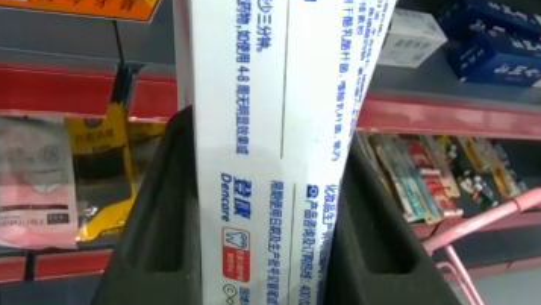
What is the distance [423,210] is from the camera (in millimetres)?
1128

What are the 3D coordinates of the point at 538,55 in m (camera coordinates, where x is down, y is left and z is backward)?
(-0.125, -0.340, -0.682)

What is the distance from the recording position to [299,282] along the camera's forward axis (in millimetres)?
96

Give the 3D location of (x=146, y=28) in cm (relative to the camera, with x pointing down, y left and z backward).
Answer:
(-10.1, 10.3, -39.7)

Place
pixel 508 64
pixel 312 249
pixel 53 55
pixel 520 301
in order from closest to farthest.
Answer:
pixel 312 249
pixel 53 55
pixel 508 64
pixel 520 301

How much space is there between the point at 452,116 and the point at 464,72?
2.54 inches

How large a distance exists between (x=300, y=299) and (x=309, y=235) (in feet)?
0.048

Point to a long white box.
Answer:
(297, 22)

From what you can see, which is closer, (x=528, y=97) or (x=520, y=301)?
(x=528, y=97)

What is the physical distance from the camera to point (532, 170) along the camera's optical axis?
1600 millimetres

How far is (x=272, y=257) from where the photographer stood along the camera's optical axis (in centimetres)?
9.3

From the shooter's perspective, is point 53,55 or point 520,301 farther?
point 520,301

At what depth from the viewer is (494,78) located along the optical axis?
673 millimetres

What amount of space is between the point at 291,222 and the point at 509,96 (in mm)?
676

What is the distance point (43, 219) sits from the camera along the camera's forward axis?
650 millimetres

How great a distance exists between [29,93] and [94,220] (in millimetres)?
398

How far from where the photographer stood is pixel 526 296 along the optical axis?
1.925 meters

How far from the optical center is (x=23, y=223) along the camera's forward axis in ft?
2.077
